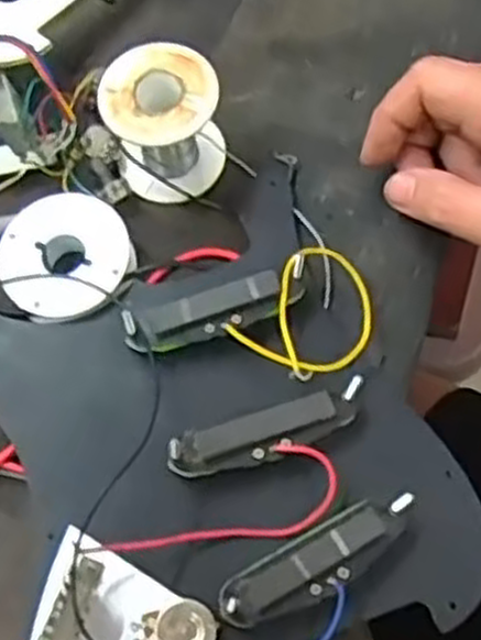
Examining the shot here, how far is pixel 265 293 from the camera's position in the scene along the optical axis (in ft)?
1.256

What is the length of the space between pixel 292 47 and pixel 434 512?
9.74 inches

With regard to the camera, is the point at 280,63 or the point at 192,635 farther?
the point at 280,63

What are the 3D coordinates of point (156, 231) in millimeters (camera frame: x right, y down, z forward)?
(-41, -43, 424)

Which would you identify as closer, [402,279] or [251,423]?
[251,423]

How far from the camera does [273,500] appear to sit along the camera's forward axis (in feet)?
1.217

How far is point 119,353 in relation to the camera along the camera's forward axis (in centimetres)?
38.5

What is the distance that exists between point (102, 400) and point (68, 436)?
21mm

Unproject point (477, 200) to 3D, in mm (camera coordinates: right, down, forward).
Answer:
(100, -51, 377)

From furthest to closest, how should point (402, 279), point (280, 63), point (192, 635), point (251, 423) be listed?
point (280, 63) → point (402, 279) → point (251, 423) → point (192, 635)

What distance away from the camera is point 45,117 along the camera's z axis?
0.409 metres

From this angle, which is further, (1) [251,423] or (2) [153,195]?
(2) [153,195]

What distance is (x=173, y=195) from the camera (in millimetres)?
425

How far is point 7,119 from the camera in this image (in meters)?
0.382

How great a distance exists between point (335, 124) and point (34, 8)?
0.542 feet

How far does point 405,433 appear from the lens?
38.2 centimetres

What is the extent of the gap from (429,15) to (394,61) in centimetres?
3.5

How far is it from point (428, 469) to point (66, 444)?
0.154 m

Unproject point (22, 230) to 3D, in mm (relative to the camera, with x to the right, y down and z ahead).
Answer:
(-103, -43, 406)

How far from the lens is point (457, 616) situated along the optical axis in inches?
13.93

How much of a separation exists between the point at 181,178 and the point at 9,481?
0.541ft

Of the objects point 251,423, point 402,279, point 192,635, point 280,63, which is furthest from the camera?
point 280,63

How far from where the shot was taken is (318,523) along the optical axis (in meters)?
0.357
